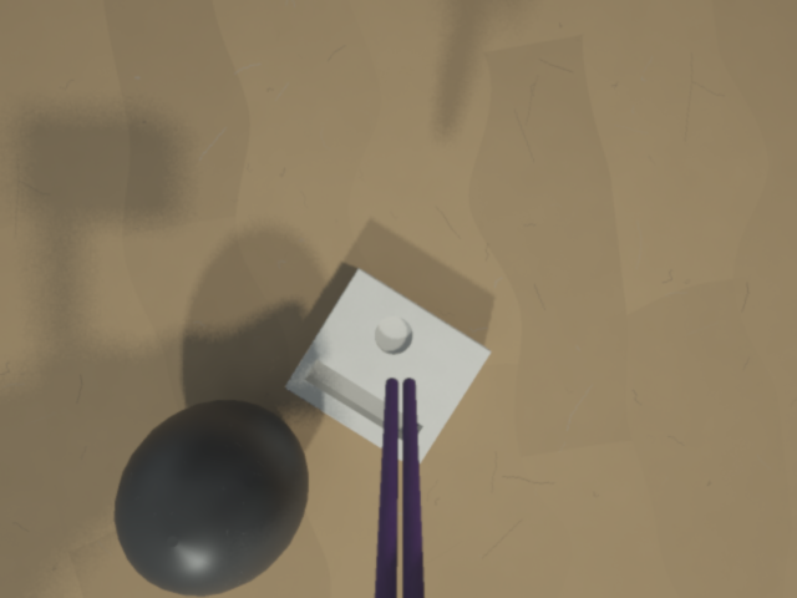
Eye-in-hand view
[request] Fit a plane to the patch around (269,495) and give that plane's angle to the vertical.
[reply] 39°
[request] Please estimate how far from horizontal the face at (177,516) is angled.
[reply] 10°
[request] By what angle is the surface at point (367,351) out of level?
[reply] 0°
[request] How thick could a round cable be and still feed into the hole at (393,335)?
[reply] 0.016 metres
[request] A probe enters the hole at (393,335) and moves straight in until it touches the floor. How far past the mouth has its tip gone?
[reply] 0.005 metres
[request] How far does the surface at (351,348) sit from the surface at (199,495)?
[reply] 0.074 metres
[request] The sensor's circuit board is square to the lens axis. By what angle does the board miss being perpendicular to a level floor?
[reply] 88°
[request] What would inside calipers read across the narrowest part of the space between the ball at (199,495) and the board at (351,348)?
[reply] 0.011 metres
